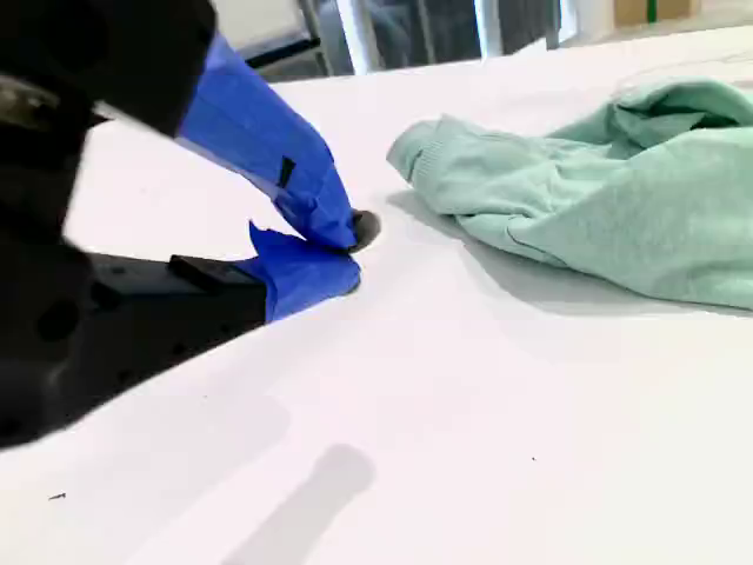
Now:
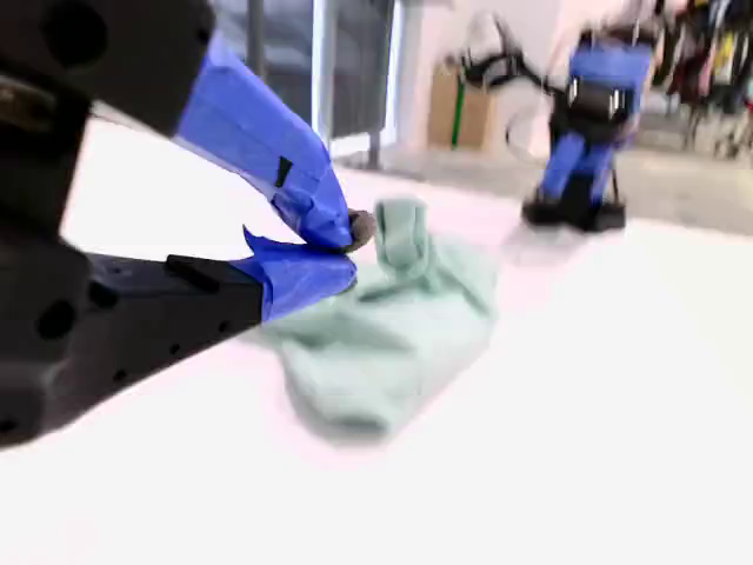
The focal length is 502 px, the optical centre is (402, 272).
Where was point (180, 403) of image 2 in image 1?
[377, 374]
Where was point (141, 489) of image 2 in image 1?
[342, 471]
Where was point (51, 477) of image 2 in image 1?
[256, 450]
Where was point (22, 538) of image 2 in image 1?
[227, 519]
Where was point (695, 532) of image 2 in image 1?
out of view
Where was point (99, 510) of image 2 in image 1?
[301, 492]
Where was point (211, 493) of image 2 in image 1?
[419, 484]
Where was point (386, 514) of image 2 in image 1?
[674, 544]
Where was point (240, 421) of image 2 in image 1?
[444, 397]
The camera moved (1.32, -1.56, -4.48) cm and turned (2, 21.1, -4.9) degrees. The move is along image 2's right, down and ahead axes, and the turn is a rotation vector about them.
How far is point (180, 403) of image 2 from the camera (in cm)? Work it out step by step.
In image 1: (377, 374)
Lens distortion: too large to triangulate
Depth ≈ 20.1 cm
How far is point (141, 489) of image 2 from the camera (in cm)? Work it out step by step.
In image 1: (342, 471)
Lens distortion: too large to triangulate
Depth ≈ 16.6 cm
